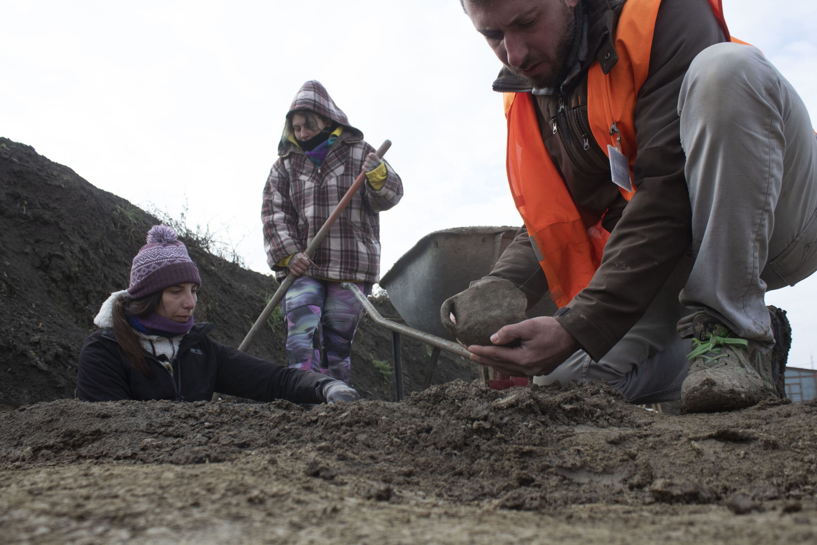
Input: Depth-wise, which is further back, the id badge on lanyard or the person in plaid hooded jacket? Format: JSON
Output: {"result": "person in plaid hooded jacket"}
Input: Check the photo: how much farther is the purple scarf at (160,325) than the hiking shoe at (724,371), in m? A rough figure will do. Format: JSON
Output: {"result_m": 0.6}
Input: i need the depth for the green shoelace
Use m. A rough figure will do. Format: JSON
Output: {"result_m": 1.2}
Input: If you measured straight from the green shoelace at (714,346) to the person in plaid hooded jacket at (305,212) with a ruler, what would you get, in m? A rough figure will do. Format: JSON
Output: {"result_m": 1.7}
Input: Depth reading at the clay pot, in m? A rough figure will do. Format: JSON
Output: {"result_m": 1.4}
Input: Could you estimate how far the spot at pixel (748,155) is from the camera, in m? A rough figure will do. Format: JSON
Output: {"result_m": 1.2}
Input: Let me know whether the spot at pixel (54,227) is farther from the camera than 1.3 m. Format: JSON
Output: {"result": true}
